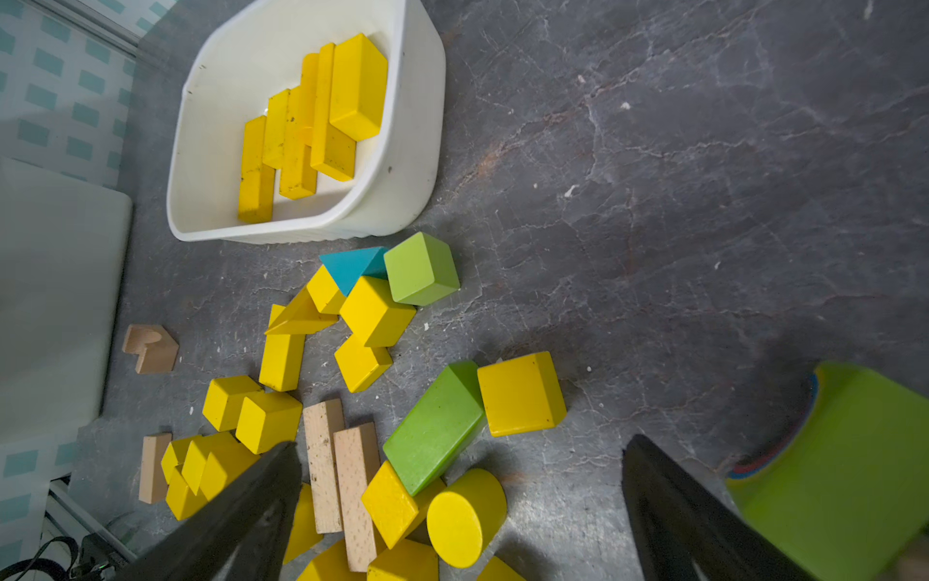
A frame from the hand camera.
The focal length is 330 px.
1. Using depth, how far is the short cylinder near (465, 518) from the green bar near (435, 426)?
4.0 cm
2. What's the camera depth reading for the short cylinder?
15.0 cm
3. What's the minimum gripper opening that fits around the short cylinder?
3.2 cm
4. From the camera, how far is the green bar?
16.4 cm
